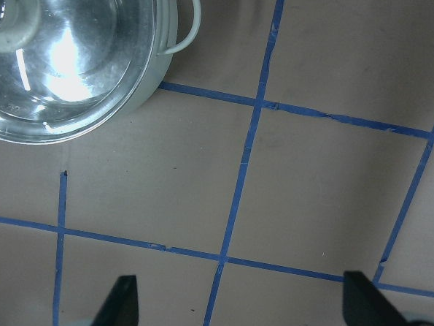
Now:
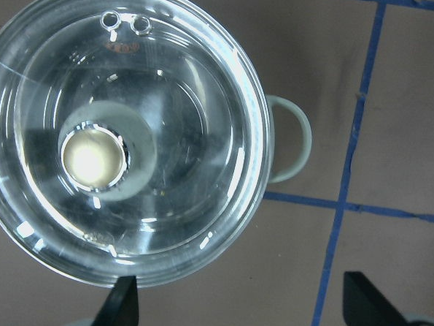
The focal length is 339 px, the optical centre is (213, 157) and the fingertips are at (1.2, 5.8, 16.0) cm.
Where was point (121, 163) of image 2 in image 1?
out of view
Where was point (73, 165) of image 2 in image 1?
out of view
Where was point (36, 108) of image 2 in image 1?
out of view
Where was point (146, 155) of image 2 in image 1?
[30, 9]
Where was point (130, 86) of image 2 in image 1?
out of view
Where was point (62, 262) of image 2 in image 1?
out of view
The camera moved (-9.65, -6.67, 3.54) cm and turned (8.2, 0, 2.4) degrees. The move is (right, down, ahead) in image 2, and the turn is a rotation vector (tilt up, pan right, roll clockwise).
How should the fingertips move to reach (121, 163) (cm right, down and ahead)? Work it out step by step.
In image 1: out of view, so can't triangulate
Depth by eye ~ 21.0 cm
Right of the camera = (x - centre x) * depth / focal length = (121 - 213) * 21.0 / 339 = -5.7 cm
Down from the camera = (y - centre y) * depth / focal length = (163 - 157) * 21.0 / 339 = 0.4 cm
From the fingertips = (right, down, depth) - fingertips = (-5.7, 0.4, 21.0) - (1.2, 5.8, 16.0) = (-6.9, -5.4, 5.0) cm
If I closed now, would that point be between the fingertips? no
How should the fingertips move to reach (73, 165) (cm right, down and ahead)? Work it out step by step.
In image 1: out of view, so can't triangulate
Depth by eye ~ 20.9 cm
Right of the camera = (x - centre x) * depth / focal length = (73 - 213) * 20.9 / 339 = -8.6 cm
Down from the camera = (y - centre y) * depth / focal length = (165 - 157) * 20.9 / 339 = 0.5 cm
From the fingertips = (right, down, depth) - fingertips = (-8.6, 0.5, 20.9) - (1.2, 5.8, 16.0) = (-9.8, -5.3, 4.9) cm
If I closed now, would that point be between the fingertips? no
